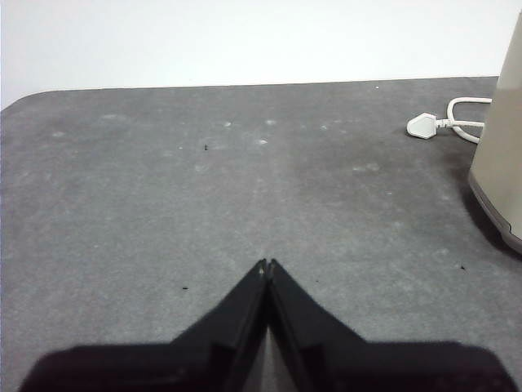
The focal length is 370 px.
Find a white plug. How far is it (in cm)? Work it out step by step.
Pixel: (424, 124)
Edge pixels: (408, 121), (435, 128)
Apparent span = √((435 - 408)² + (128 - 121)²) = 28 px
Real span ≈ 3.7 cm
Distance from the camera = focal length × real span / apparent span = 370 × 3.7 / 28 = 48.9 cm
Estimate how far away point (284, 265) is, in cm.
29.9
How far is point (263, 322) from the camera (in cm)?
11.2
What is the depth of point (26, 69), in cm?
66.8
